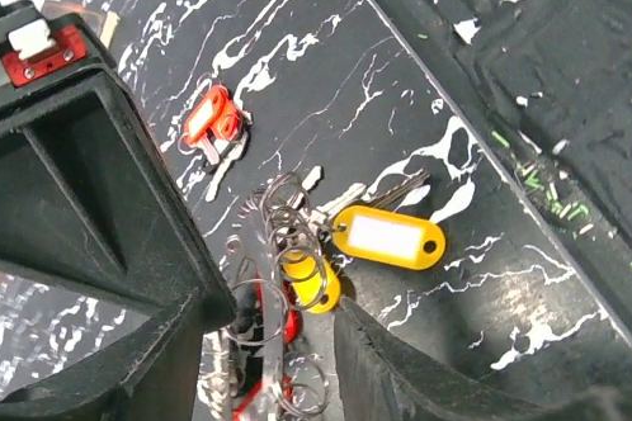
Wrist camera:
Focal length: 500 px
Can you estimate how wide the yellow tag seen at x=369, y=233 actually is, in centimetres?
Approximately 2cm
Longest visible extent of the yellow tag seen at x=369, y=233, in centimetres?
Approximately 5cm
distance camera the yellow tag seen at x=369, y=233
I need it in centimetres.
Approximately 22cm
